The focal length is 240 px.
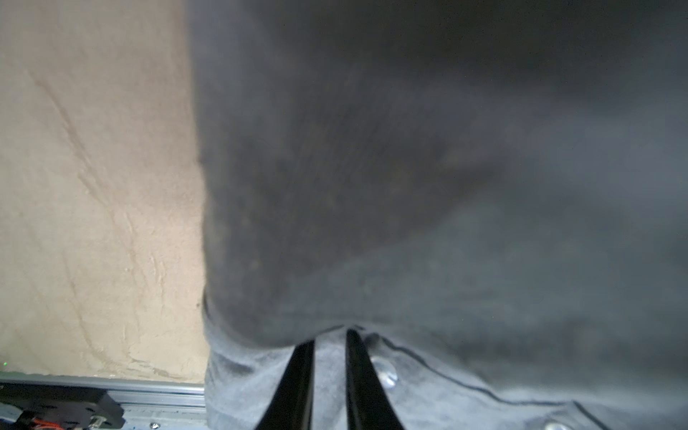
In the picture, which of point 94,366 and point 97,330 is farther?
point 94,366

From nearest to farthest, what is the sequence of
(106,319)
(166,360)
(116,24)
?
(116,24)
(106,319)
(166,360)

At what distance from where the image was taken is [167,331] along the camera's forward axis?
0.504 ft

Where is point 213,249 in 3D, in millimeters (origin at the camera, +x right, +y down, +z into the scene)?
(-53, 17, 108)

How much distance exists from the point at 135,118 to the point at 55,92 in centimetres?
2.3

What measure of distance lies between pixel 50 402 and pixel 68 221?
231 mm

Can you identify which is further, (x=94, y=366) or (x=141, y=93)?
(x=94, y=366)

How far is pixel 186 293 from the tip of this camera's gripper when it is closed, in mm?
86

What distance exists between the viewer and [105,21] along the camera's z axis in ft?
0.21

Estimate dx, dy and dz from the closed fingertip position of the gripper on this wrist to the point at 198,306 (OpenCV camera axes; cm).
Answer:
(-7.4, 0.2, 4.3)

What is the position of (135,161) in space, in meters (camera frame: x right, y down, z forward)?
(-0.070, -0.016, 0.087)

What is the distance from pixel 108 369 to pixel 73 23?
23.0cm

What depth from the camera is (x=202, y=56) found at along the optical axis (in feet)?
0.22

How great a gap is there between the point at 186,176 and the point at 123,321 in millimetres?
121

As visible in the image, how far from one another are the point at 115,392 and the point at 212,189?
25.6 cm

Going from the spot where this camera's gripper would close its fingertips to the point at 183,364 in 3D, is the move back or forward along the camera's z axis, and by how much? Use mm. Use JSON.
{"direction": "forward", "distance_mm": 86}

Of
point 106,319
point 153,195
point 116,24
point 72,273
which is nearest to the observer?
point 116,24

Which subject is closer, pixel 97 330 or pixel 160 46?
pixel 160 46

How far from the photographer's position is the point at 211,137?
81 mm

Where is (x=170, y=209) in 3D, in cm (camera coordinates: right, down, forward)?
(-6.5, 0.1, 9.9)

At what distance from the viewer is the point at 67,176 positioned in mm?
91

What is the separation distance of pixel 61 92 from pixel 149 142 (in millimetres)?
26

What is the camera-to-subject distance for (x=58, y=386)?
0.686 ft

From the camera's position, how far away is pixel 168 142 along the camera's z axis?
0.271 ft

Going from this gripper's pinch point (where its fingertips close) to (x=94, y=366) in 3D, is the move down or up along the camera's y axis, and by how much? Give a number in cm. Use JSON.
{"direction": "down", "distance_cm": 6.3}

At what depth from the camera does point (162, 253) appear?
0.373 ft

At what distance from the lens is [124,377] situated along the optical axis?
0.20m
